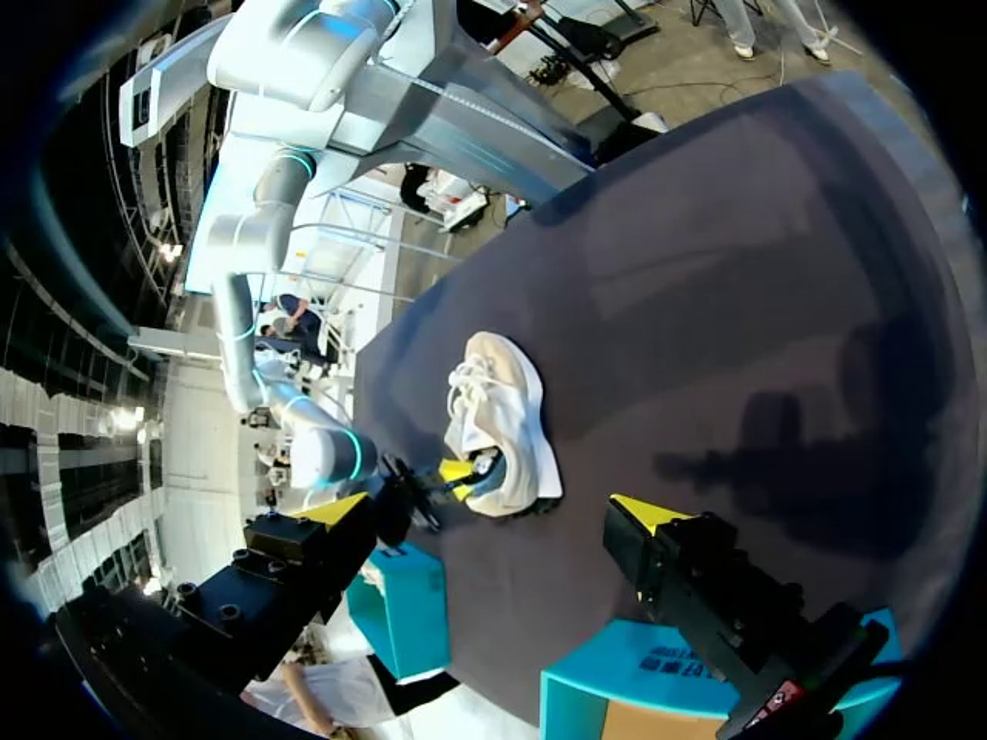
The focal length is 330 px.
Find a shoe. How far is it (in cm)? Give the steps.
Position in the image: (494, 418)
Endpoints: (446, 434), (540, 415)
Apparent size = sqrt((540 - 446)**2 + (434 - 415)**2) = 96 px
True size ~ 13.2 cm
Distance from the camera = focal length * true size / apparent size = 330 * 13.2 / 96 = 45.4 cm
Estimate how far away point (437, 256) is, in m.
2.492
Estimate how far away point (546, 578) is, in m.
0.408
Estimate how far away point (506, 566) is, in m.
0.473
